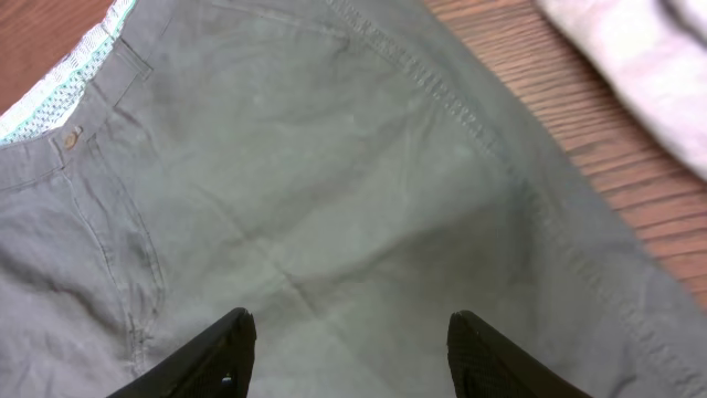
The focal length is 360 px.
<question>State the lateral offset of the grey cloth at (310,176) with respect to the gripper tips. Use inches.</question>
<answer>Estimate: 1.1 in left.</answer>
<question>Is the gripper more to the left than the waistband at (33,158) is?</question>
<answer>Nope.</answer>
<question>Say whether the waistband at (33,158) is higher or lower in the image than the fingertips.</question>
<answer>The waistband at (33,158) is higher in the image.</answer>
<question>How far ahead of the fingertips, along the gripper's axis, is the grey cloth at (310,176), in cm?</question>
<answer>Still 16.1 cm.</answer>
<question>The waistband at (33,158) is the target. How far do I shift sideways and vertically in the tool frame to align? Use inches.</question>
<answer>You'd move 11.9 in left and 1.4 in down.</answer>
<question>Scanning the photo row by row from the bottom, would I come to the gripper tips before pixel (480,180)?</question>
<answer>Yep.</answer>
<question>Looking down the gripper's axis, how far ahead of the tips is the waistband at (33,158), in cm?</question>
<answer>Approximately 24.8 cm.</answer>
